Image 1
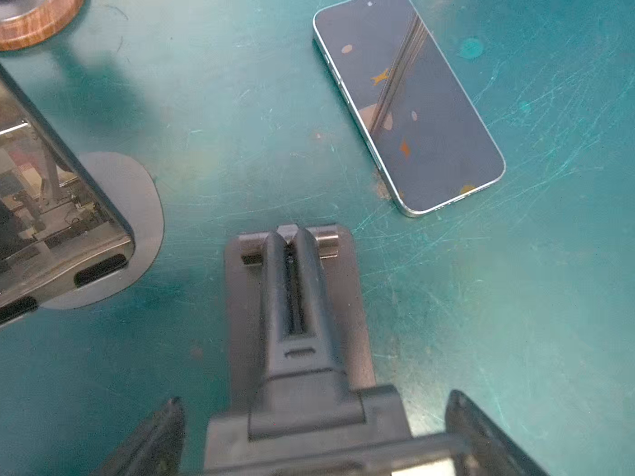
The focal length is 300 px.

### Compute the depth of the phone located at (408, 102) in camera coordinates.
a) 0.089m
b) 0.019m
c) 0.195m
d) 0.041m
c) 0.195m

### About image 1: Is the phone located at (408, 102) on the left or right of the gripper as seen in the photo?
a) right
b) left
a) right

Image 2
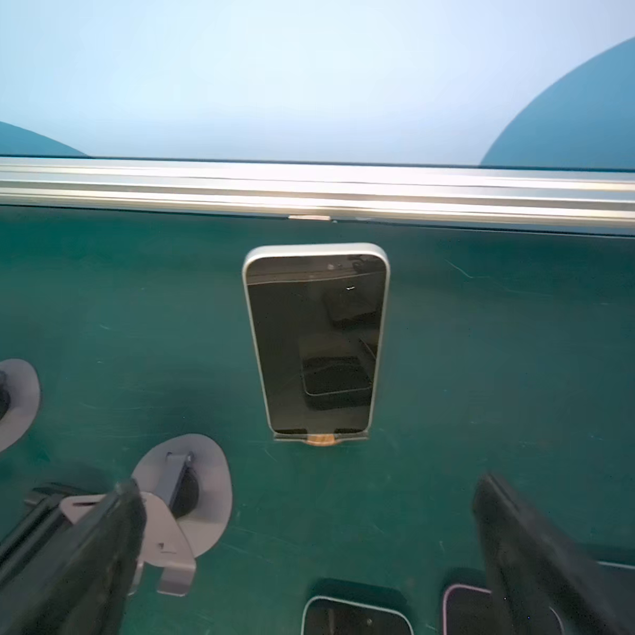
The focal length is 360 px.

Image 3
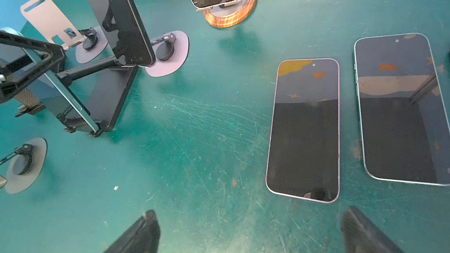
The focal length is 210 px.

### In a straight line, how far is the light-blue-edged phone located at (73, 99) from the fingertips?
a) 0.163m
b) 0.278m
b) 0.278m

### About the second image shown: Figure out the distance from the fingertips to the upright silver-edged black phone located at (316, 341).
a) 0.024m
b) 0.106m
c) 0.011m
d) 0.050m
b) 0.106m

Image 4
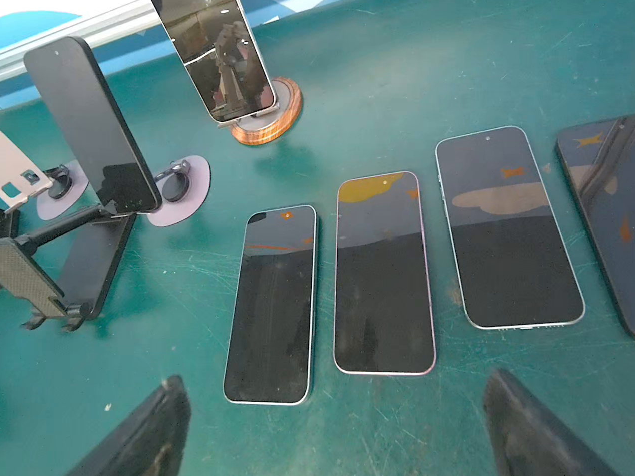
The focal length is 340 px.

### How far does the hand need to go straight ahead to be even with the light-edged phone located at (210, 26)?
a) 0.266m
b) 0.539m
a) 0.266m

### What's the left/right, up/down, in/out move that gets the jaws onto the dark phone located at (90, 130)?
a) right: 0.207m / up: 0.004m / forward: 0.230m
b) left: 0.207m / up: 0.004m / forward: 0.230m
b) left: 0.207m / up: 0.004m / forward: 0.230m

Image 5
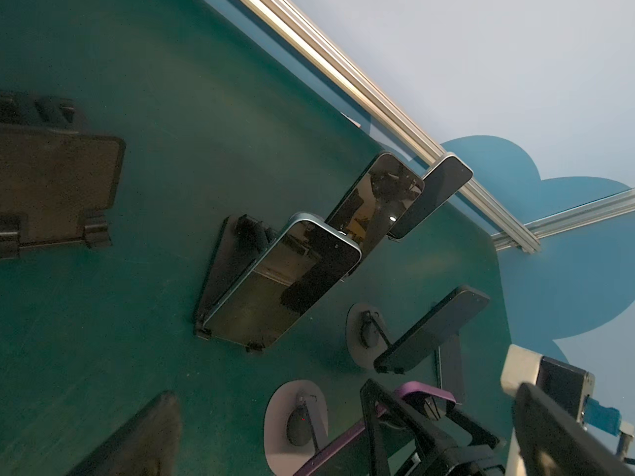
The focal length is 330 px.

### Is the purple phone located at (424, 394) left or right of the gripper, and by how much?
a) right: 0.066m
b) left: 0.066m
a) right: 0.066m

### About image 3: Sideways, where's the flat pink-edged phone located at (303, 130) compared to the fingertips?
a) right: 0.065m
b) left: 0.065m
a) right: 0.065m

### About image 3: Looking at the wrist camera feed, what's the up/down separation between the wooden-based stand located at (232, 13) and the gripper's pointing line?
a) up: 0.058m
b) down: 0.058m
a) up: 0.058m

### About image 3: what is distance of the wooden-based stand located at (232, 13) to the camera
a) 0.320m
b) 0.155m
a) 0.320m

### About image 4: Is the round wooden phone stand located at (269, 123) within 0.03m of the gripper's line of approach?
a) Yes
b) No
b) No

